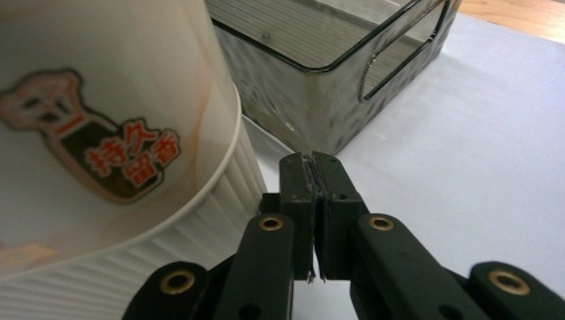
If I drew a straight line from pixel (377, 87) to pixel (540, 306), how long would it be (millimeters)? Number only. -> 142
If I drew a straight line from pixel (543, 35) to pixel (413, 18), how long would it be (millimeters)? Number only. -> 193
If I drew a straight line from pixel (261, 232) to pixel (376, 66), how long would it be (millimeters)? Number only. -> 202
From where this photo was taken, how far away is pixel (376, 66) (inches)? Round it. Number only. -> 9
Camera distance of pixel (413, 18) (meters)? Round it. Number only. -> 0.15
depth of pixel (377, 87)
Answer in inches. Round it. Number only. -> 7
